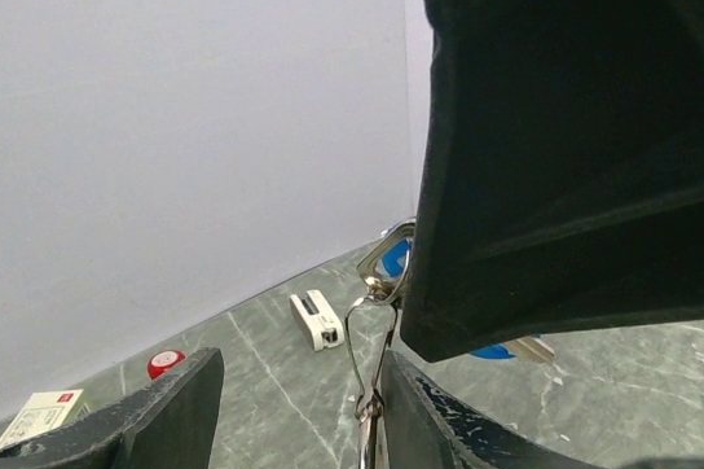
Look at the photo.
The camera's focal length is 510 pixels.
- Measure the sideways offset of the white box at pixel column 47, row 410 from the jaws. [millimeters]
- 261 millimetres to the left
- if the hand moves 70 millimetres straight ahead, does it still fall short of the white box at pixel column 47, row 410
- Yes
